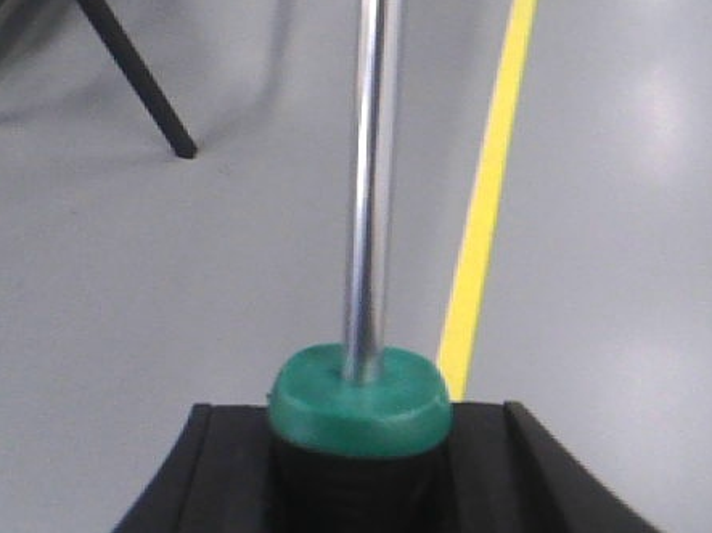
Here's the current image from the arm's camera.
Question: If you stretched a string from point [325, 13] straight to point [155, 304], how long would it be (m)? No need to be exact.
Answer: about 0.98 meters

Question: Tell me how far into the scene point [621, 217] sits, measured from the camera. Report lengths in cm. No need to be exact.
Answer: about 161 centimeters

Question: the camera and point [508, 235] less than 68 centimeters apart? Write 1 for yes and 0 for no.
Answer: 0

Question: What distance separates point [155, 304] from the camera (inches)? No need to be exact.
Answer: about 60 inches

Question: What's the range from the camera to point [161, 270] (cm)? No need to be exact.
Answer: about 157 centimeters

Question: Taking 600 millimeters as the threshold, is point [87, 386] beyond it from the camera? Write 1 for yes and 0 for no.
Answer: 1

